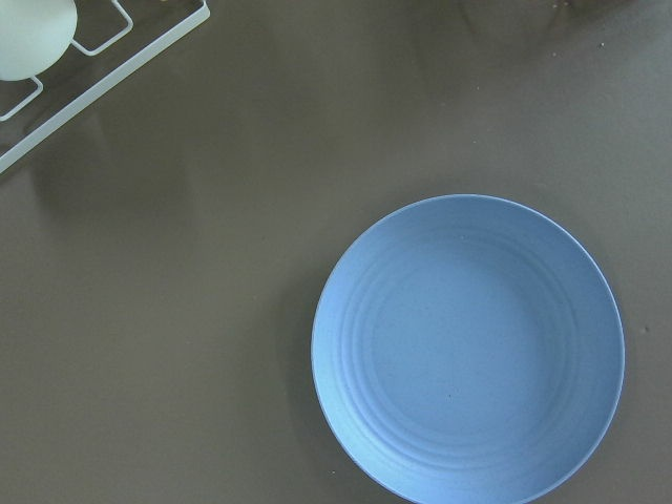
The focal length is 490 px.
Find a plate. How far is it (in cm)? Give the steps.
Pixel: (467, 349)
Edge pixels: (312, 349), (624, 349)
Apparent span = 624 - 312 = 312 px
Real span ≈ 22.6 cm
Distance from the camera = focal length · real span / apparent span = 490 · 22.6 / 312 = 35.5 cm
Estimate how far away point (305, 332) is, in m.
0.379
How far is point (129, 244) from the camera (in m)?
0.383
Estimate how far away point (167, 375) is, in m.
0.374
